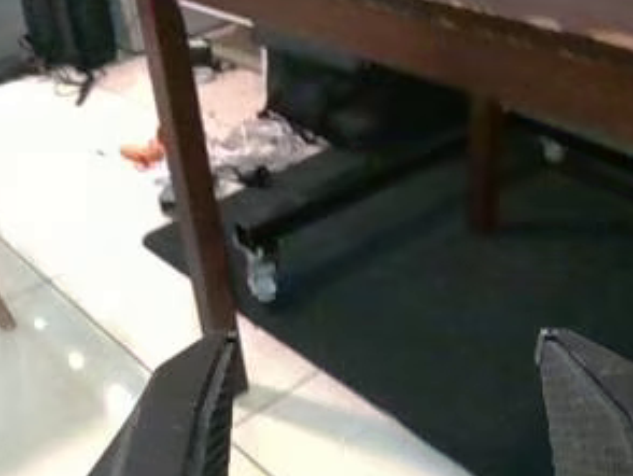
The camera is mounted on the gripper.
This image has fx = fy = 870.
The spot at pixel column 158, row 414 appears at a camera distance of 9cm.
The photo places the spot at pixel column 186, row 330 at a depth of 135cm.
In this image, the depth of the spot at pixel column 209, row 253 is roughly 111cm.
The camera is separated from the spot at pixel column 597, row 31 by 54cm.
The direct distance between the spot at pixel column 597, row 31 and the spot at pixel column 158, row 414 works out to 52cm.
The spot at pixel column 104, row 395 is more remote from the camera than the spot at pixel column 197, row 410 by 116cm.
